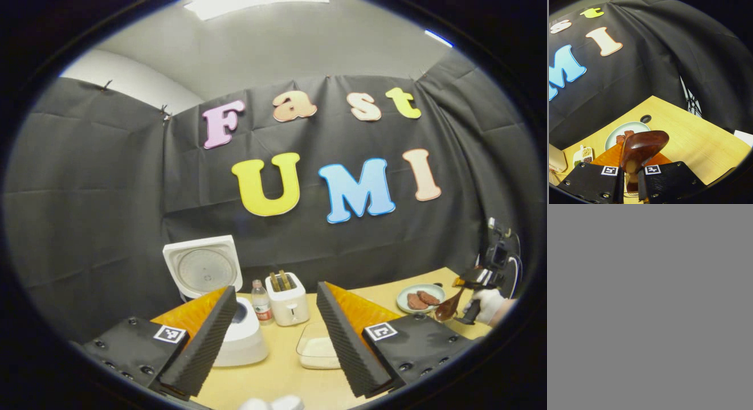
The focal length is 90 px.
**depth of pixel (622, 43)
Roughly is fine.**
48 centimeters

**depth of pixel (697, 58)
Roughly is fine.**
44 centimeters

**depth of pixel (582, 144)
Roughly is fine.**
36 centimeters

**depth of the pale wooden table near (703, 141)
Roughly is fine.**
23 centimeters

